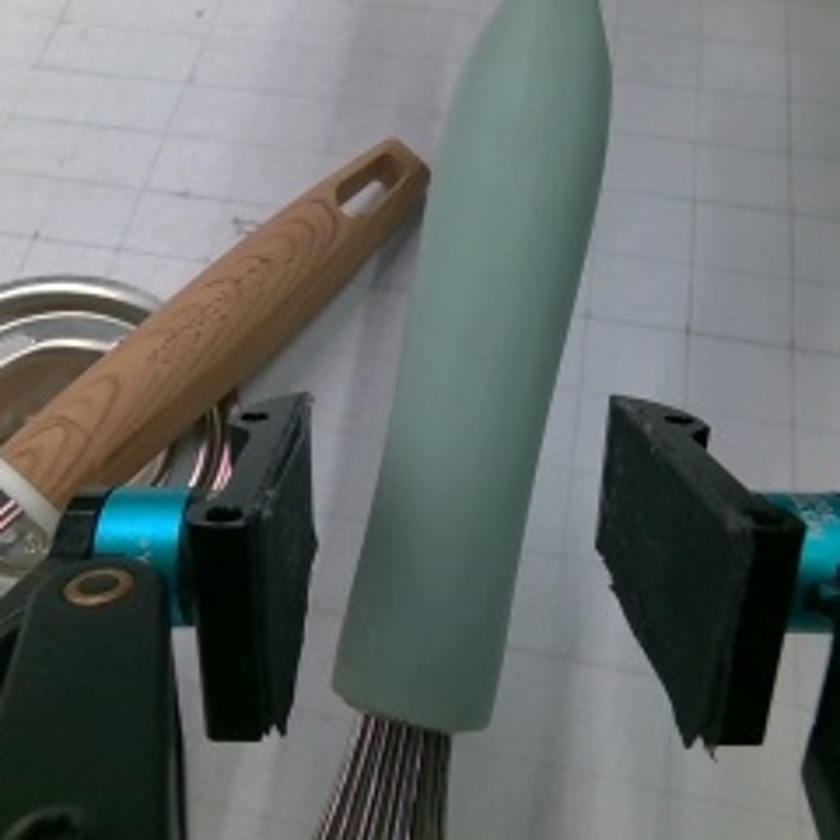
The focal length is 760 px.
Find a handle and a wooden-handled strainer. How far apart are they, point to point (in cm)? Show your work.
Handle: pixel (484, 383), depth ≈ 9.0 cm
Wooden-handled strainer: pixel (222, 316), depth ≈ 15.8 cm
Gap in the image plane ≈ 4.9 cm
Depth gap = 15.8 - 9.0 = 6.8 cm
Distance = sqrt(gap in the image plane^2 + depth gap^2) = sqrt(4.9^2 + 6.8^2) = 8.4 cm
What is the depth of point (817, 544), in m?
0.076
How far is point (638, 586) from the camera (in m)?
0.093
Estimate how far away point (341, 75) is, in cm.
21.5
